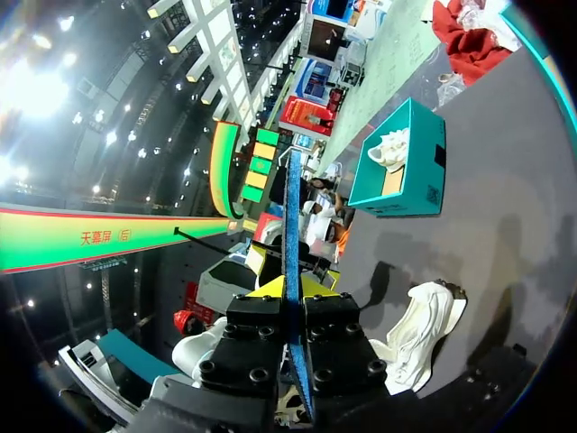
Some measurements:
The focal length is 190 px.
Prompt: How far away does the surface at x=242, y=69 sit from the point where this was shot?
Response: roughly 6.54 m

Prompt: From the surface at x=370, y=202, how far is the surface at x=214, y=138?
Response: roughly 7.88 m

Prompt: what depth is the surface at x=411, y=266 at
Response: roughly 0.43 m

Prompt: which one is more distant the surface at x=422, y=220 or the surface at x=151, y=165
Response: the surface at x=151, y=165

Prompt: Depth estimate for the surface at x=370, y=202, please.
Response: roughly 0.55 m

